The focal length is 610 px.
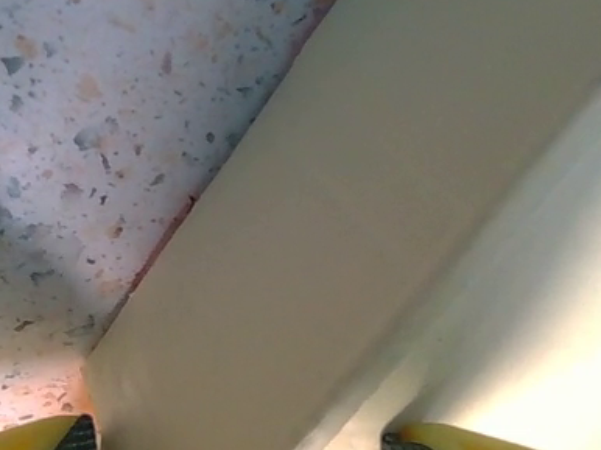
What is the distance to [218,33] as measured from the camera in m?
0.080

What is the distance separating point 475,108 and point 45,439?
0.217ft

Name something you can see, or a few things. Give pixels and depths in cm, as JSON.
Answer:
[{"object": "box", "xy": [410, 164], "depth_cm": 7.1}]

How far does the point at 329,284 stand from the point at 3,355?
56mm

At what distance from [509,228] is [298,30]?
42mm

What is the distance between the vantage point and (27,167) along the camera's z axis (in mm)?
76

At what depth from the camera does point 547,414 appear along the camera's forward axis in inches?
4.66

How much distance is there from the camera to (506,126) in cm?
6.4

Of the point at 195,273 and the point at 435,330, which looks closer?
the point at 435,330

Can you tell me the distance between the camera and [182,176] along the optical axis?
3.58 inches

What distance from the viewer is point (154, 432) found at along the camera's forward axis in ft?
0.278

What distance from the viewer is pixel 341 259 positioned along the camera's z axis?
0.239 ft

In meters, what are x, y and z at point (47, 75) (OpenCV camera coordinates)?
(-0.031, -0.018, 0.071)

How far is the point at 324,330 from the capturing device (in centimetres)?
7.1

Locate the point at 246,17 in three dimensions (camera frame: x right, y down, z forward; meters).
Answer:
(-0.007, -0.028, 0.081)

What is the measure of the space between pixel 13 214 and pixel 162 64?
0.029 metres

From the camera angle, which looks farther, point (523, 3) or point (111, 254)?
point (111, 254)
